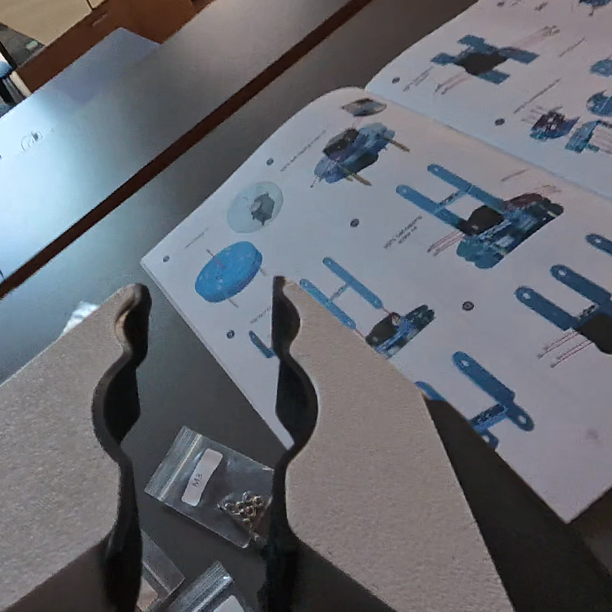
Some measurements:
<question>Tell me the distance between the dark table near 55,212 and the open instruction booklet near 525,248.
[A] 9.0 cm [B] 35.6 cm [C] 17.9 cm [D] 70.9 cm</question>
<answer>[B]</answer>
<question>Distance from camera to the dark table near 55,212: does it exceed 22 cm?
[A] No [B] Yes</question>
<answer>[B]</answer>
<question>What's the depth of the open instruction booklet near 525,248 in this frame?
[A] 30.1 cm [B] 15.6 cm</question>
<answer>[A]</answer>
